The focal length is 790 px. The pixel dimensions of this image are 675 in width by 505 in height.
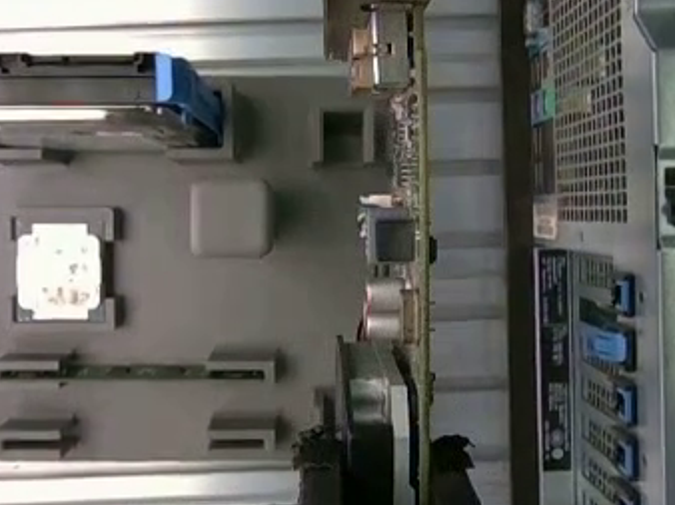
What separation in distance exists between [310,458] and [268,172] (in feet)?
0.966

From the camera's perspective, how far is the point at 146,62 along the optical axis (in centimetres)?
27.2

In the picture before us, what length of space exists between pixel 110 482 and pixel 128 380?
7.2 cm

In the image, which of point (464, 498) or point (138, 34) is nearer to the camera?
point (464, 498)

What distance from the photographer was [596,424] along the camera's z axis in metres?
0.384

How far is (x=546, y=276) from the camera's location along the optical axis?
1.366 feet

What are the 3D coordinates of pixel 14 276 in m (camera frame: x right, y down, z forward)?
(-0.171, 0.013, 0.416)

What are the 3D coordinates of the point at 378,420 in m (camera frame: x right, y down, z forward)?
(0.007, 0.029, 0.138)

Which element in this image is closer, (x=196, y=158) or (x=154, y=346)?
(x=196, y=158)

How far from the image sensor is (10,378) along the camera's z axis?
0.400 meters

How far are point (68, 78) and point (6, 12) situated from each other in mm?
187

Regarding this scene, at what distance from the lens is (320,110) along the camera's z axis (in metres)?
0.383

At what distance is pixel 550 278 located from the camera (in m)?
0.416

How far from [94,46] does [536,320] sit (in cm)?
27.9

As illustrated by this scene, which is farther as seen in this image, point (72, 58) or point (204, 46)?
point (204, 46)

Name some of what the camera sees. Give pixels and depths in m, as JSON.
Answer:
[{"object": "gpu", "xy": [390, 346], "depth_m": 0.151}]

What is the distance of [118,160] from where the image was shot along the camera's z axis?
0.418m

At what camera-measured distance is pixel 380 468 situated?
136 millimetres
